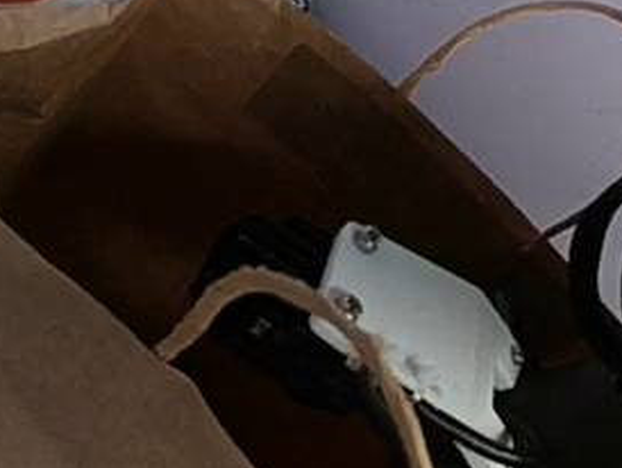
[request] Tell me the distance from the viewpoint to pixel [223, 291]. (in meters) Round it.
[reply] About 0.16 m.
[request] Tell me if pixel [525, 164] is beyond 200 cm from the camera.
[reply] No.
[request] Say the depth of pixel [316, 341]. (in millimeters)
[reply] About 179 mm.
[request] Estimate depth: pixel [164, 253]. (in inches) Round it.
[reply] About 13 in.
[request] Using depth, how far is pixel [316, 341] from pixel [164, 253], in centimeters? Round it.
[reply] About 16 cm.
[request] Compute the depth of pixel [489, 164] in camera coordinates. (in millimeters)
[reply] About 843 mm.
